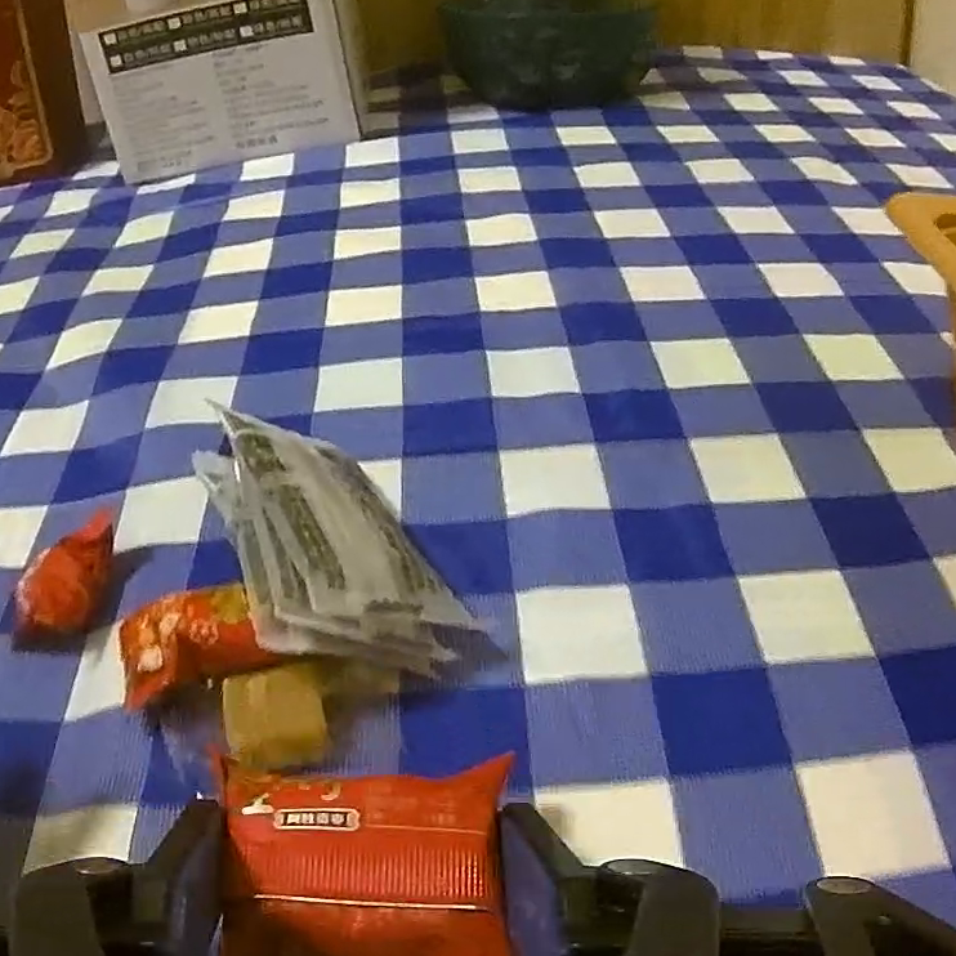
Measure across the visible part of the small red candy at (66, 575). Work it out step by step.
True size ~ 2.3 cm
Endpoints: (21, 575), (110, 575)
Apparent size = 110 - 21 = 89 px
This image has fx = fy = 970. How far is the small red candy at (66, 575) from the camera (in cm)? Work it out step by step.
Distance from the camera = focal length * true size / apparent size = 970 * 2.3 / 89 = 25.1 cm
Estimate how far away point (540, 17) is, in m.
0.43
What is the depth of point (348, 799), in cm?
14.0
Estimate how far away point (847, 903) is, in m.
0.08
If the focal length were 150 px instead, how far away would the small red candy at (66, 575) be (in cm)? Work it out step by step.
Distance from the camera = focal length * true size / apparent size = 150 * 2.3 / 89 = 3.9 cm
